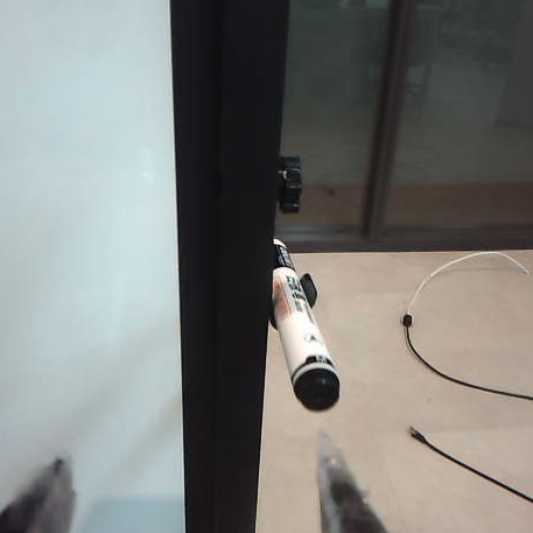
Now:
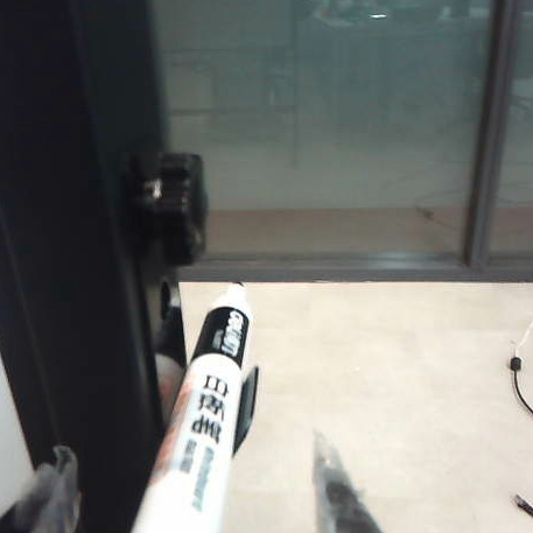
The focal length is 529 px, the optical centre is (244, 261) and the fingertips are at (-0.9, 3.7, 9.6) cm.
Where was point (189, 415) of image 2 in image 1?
[288, 292]
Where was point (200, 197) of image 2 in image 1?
[298, 178]
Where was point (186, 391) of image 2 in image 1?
[277, 283]
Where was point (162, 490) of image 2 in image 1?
[294, 318]
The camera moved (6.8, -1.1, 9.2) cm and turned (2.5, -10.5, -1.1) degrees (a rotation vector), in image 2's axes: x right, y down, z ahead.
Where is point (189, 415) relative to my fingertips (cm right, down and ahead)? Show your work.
In image 1: (288, 292)
Lens distortion: small
Corrected for the turn = (288, 292) rotated by (-2.5, 10.5, 1.1) degrees = (388, 319)
Parallax in x = 388 - 189 = 199 px
Pixels from centre = 388 - 244 = 144 px
Depth = (focal length × move right - pixels from centre × move ahead) / parallax = (529 × 6.8 - 144 × 9.2) / 199 = (3597.2 - 1324.8) / 199 = 2272.4 / 199 = 11.4 cm
Right of the camera = (x - centre x) × depth / focal length = (189 - 244) × 11.4 / 529 = -1.2 cm
Down from the camera = (y - centre y) × depth / focal length = (415 - 261) × 11.4 / 529 = 3.3 cm
Offset = (right, down, depth) - fingertips = (-1.2, 3.3, 11.4) - (-0.9, 3.7, 9.6) = (-0.3, -0.4, 1.8) cm
Would closing now pinch that exact spot? no
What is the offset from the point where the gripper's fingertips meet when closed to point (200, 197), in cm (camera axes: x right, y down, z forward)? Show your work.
In image 1: (298, 178)
Lens distortion: small
Corrected for the turn = (298, 178) rotated by (-2.5, 10.5, 1.1) degrees = (400, 201)
Parallax in x = 400 - 200 = 200 px
Pixels from centre = 400 - 244 = 156 px
Depth = (focal length × move right - pixels from centre × move ahead) / parallax = (529 × 6.8 - 156 × 9.2) / 200 = (3597.2 - 1435.2) / 200 = 2162 / 200 = 10.8 cm
Right of the camera = (x - centre x) × depth / focal length = (200 - 244) × 10.8 / 529 = -0.9 cm
Down from the camera = (y - centre y) × depth / focal length = (197 - 261) × 10.8 / 529 = -1.3 cm
Offset = (right, down, depth) - fingertips = (-0.9, -1.3, 10.8) - (-0.9, 3.7, 9.6) = (0.0, -5.0, 1.2) cm
Would closing now pinch that exact spot? no
